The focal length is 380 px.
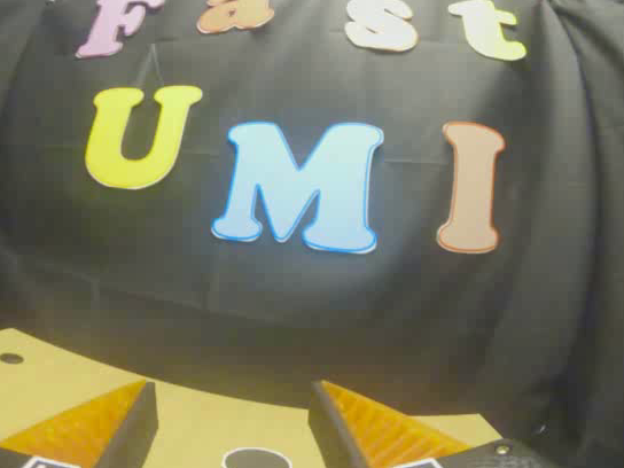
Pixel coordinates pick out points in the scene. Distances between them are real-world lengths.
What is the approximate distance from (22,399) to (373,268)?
2.317 ft

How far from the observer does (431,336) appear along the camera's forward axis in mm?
719

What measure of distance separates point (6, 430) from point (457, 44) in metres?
1.333

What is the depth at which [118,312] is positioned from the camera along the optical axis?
2.441 feet

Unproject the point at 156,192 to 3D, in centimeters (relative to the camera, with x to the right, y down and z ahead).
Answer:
(-35.5, -10.9, 79.0)

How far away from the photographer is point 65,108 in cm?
83.6

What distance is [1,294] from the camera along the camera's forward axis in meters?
0.742

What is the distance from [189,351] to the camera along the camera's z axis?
72.7cm

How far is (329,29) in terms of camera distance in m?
0.860

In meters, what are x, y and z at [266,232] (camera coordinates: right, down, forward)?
(-0.094, -0.004, 0.766)

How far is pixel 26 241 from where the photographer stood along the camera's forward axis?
0.774m

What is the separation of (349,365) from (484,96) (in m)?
0.782

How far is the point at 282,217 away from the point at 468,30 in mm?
825

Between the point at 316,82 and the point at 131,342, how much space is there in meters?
0.823

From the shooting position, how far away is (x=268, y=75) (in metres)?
0.834

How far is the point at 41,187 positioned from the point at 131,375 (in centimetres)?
62.7

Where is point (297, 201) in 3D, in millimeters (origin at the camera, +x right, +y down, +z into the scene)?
(-29, -78, 774)

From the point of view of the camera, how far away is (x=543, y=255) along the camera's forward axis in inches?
28.71
